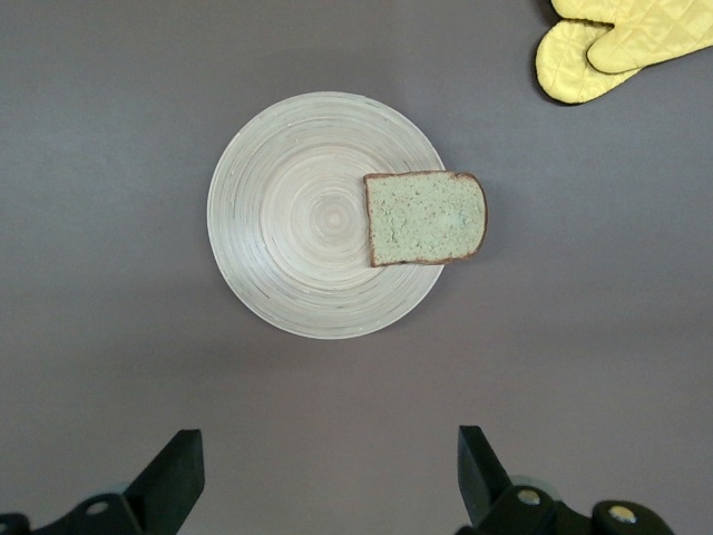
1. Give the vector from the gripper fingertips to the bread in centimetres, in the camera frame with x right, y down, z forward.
[9.0, -13.1, 35.0]
